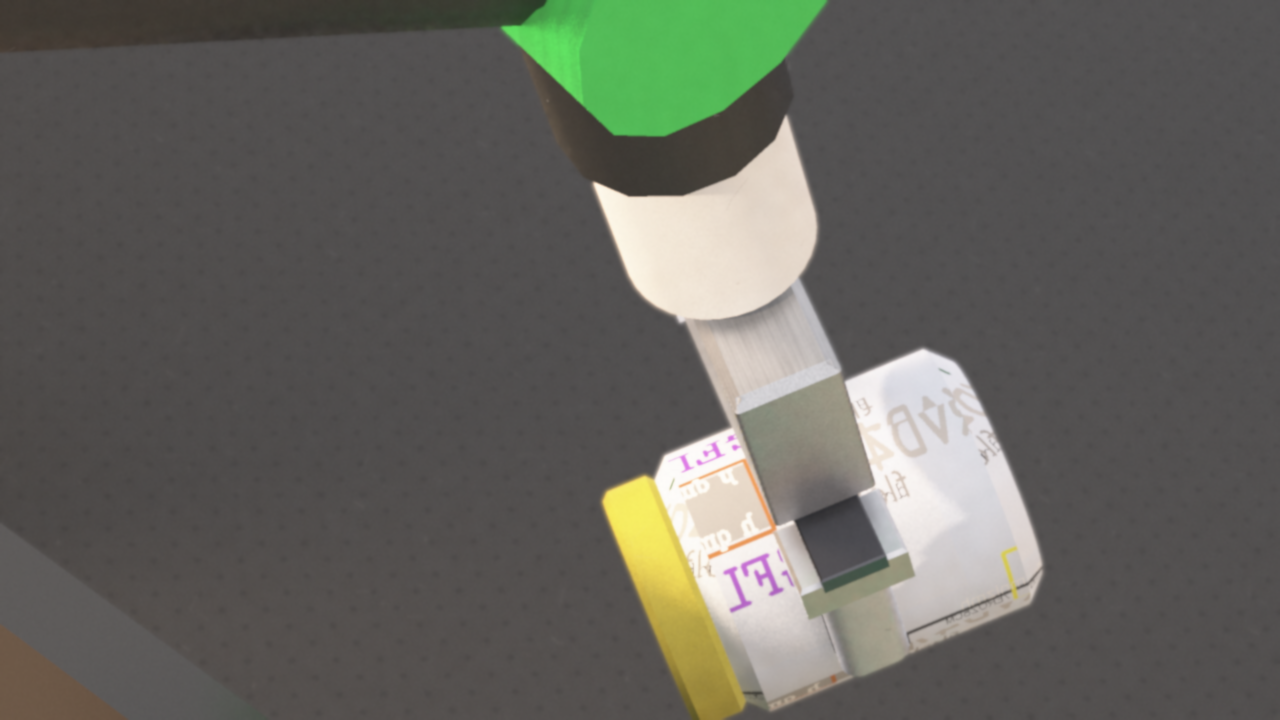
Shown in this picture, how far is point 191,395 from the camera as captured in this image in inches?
88.94

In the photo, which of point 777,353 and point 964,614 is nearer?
point 777,353

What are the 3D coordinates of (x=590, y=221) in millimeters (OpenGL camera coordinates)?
(-38, 105, -2444)

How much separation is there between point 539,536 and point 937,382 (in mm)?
1388

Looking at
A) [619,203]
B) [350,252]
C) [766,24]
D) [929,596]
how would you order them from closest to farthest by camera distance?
[766,24]
[619,203]
[929,596]
[350,252]

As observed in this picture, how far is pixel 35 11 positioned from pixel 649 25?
143mm

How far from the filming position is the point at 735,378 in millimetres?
729

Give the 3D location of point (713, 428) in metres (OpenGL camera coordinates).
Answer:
(0.053, -0.049, -2.310)

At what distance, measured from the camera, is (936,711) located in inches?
84.89

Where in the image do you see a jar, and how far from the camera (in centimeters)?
[742, 578], 82.4 centimeters

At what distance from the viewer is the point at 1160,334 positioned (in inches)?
96.37

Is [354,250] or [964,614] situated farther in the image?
[354,250]

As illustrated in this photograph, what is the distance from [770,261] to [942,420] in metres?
0.122

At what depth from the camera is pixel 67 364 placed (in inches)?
89.08

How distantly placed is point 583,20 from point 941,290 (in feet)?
6.081

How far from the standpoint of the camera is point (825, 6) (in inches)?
105.05

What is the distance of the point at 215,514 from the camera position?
7.170 feet

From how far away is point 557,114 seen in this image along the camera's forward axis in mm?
682
